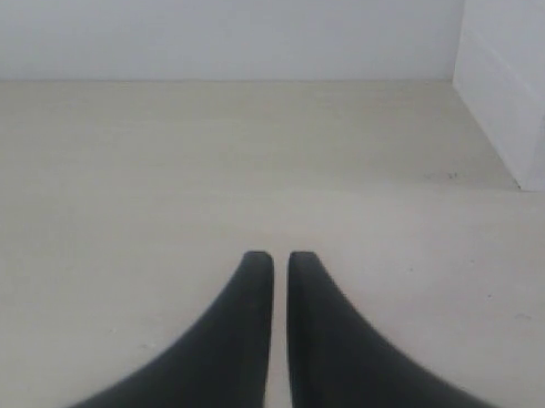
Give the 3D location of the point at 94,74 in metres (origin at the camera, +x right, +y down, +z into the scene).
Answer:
(-0.210, -0.153, 0.647)

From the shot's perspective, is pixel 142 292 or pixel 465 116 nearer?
pixel 142 292

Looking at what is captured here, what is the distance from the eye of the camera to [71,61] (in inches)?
25.11

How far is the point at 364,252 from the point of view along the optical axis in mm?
391

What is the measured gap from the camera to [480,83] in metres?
0.55

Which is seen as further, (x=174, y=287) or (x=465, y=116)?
(x=465, y=116)

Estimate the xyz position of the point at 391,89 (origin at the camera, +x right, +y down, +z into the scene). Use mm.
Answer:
(136, -131, 615)

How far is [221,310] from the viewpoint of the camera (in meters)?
0.09

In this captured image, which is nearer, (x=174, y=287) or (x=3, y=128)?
(x=174, y=287)

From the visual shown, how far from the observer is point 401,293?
35.8 centimetres

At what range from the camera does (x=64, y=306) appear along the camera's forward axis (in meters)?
0.36

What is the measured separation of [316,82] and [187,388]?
1.958 ft

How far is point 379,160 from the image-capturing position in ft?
1.61

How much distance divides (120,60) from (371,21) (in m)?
0.29

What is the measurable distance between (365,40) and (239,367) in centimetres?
59.1

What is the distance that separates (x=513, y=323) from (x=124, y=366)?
0.23 metres

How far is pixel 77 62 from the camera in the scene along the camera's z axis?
63.8cm

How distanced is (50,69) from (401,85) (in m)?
0.41

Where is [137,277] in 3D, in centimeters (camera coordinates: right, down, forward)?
(-9.2, 5.0, 38.0)

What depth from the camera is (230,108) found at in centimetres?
58.7

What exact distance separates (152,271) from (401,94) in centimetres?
35.8
